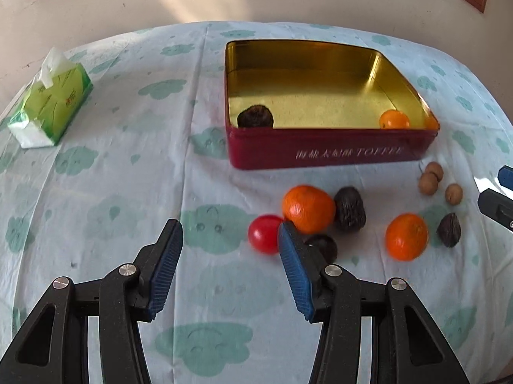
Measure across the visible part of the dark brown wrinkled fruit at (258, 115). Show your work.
Physical size: about 3.5 cm
Edge pixels: (237, 116), (272, 115)
Apparent size = sqrt((272 - 237)^2 + (116 - 115)^2) = 35 px
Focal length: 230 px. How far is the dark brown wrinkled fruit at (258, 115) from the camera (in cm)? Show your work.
Depth = focal length * physical size / apparent size = 230 * 3.5 / 35 = 23.0 cm
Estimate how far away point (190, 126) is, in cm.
25.6
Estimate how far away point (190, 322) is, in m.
0.139
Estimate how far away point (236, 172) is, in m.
0.216
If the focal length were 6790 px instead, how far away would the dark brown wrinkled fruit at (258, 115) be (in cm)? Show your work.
Depth = focal length * physical size / apparent size = 6790 * 3.5 / 35 = 679.0 cm
